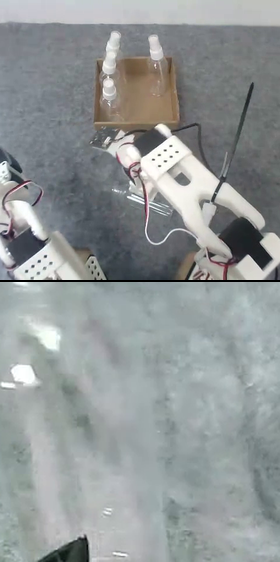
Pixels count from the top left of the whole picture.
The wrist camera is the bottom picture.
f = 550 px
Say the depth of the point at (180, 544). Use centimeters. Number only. 18.3
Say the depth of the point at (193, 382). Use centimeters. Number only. 15.8
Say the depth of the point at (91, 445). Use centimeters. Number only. 16.8
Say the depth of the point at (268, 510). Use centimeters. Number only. 17.6
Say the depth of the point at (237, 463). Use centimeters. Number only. 16.9
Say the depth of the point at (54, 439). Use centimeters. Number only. 16.8
